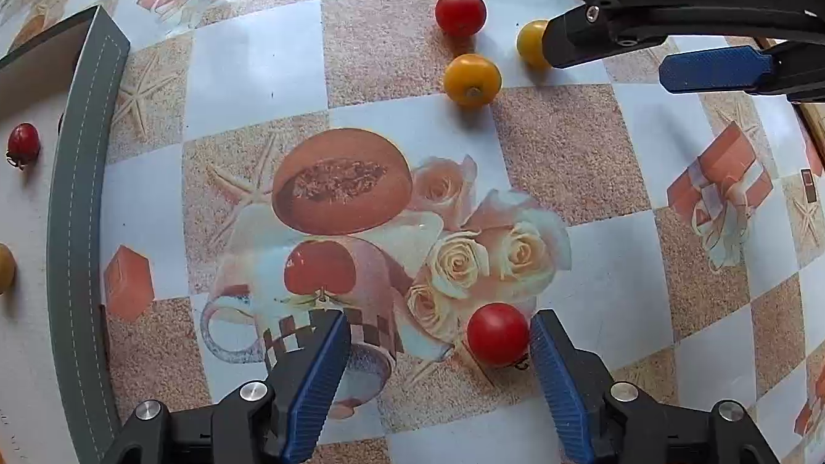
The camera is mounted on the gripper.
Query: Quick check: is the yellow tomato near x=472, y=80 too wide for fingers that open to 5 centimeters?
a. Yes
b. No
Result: b
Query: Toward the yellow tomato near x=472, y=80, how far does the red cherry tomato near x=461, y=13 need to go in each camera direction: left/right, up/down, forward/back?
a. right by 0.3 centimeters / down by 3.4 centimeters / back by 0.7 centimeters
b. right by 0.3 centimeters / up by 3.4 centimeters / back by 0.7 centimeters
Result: a
